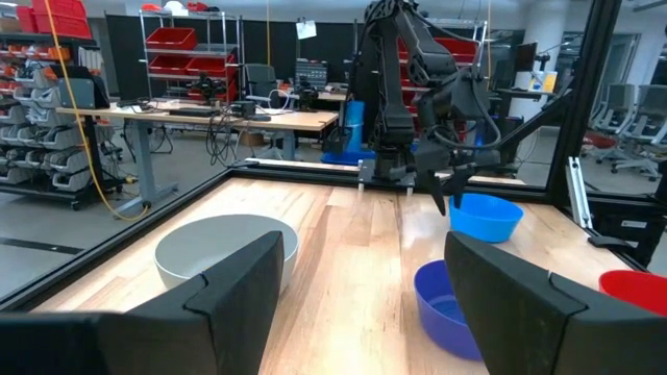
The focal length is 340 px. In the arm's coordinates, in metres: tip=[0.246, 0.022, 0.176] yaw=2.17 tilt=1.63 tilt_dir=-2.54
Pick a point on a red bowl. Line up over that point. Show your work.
Red bowl: pixel (636, 286)
Spot straight below the gripper: below the picture
Gap right in the picture: about 0.342 m
Gap up in the picture: about 0.237 m
Picture right, in the arm's axes = (cos(yaw), sin(yaw)) = (cos(2.17), sin(2.17)) = (-0.564, 0.826)
Picture up, in the arm's axes = (-sin(yaw), cos(yaw)) = (-0.826, -0.564)
Move = gap right * picture right + gap up * picture up = 0.342 * (-0.564, 0.826) + 0.237 * (-0.826, -0.564) = (-0.389, 0.149) m
Goal = tip + move = (0.246, 0.022) + (-0.389, 0.149) = (-0.143, 0.171) m
Length of the move = sqrt((-0.389)^2 + 0.149^2) = 0.417 m
Lined up already (within 0.02 m)? 0.417 >= 0.02, so no
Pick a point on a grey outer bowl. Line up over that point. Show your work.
Grey outer bowl: pixel (202, 243)
Spot straight below the gripper: below the picture
Gap right in the picture: about -0.175 m
Gap up in the picture: about 0.294 m
Picture right, in the arm's axes = (cos(yaw), sin(yaw)) = (cos(2.17), sin(2.17)) = (-0.564, 0.826)
Picture up, in the arm's axes = (-sin(yaw), cos(yaw)) = (-0.826, -0.564)
Move = gap right * picture right + gap up * picture up = -0.175 * (-0.564, 0.826) + 0.294 * (-0.826, -0.564) = (-0.144, -0.310) m
Goal = tip + move = (0.246, 0.022) + (-0.144, -0.310) = (0.102, -0.288) m
Length of the move = sqrt((-0.144)^2 + (-0.310)^2) = 0.342 m
Lined up already (within 0.02 m)? 0.342 >= 0.02, so no
